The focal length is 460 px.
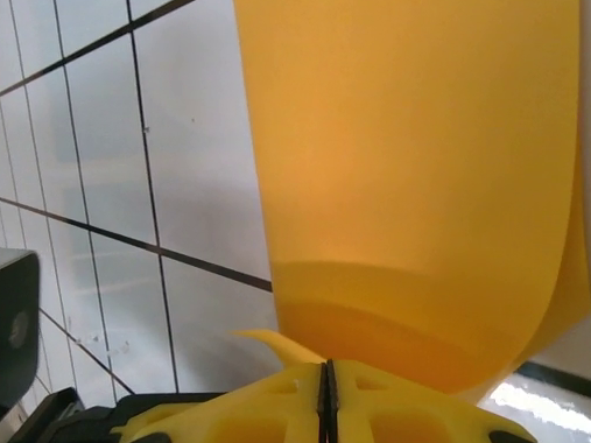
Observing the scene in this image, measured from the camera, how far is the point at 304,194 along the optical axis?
0.135 meters

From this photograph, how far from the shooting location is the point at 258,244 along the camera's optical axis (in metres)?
0.158

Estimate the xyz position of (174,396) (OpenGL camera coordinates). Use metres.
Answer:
(-0.042, -0.060, -0.161)

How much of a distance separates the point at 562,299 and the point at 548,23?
0.050 meters

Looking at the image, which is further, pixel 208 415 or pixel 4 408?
pixel 4 408

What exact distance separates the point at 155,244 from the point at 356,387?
16.4 cm

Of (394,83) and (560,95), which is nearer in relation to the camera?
(560,95)

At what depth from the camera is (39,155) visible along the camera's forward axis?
354 millimetres

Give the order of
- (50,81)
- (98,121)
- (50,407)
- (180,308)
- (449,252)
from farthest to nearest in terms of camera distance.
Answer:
(50,81)
(98,121)
(180,308)
(50,407)
(449,252)

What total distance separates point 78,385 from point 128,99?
280 millimetres

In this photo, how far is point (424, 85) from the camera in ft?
0.322

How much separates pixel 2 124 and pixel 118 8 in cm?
29.7

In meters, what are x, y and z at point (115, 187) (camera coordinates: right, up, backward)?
(-0.095, 0.018, -0.247)

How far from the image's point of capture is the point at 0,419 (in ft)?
0.445

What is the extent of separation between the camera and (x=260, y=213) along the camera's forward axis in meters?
0.154

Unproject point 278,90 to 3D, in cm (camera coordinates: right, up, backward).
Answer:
(-0.5, 3.9, -13.5)

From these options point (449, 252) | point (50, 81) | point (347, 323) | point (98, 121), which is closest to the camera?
point (449, 252)

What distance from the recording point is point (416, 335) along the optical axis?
112 millimetres

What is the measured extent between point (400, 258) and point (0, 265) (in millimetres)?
107

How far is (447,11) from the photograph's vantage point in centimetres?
9.1

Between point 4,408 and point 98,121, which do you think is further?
point 98,121

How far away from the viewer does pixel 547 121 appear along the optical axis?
0.081 metres

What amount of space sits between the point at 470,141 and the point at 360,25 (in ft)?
0.130
